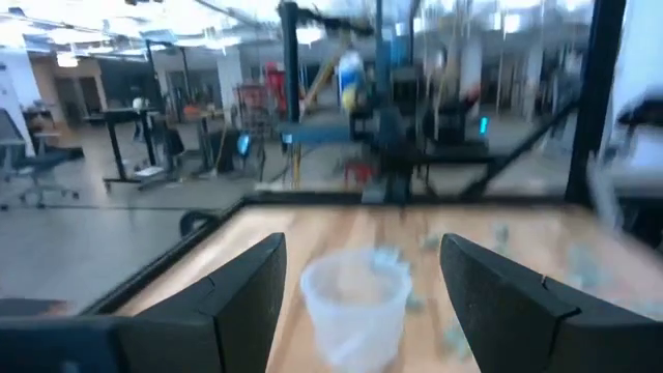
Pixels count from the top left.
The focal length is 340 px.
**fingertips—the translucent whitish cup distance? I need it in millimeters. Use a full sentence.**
Right now, the translucent whitish cup is 205 mm from the gripper tips.

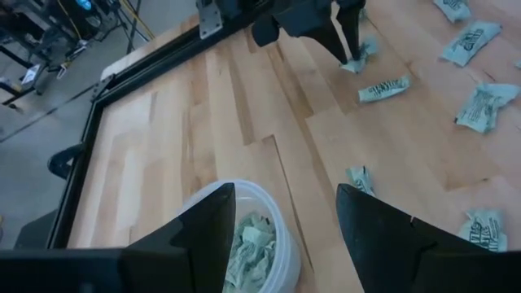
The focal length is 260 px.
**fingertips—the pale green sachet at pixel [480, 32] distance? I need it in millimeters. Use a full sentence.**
Right now, the pale green sachet at pixel [480, 32] is 317 mm from the gripper tips.

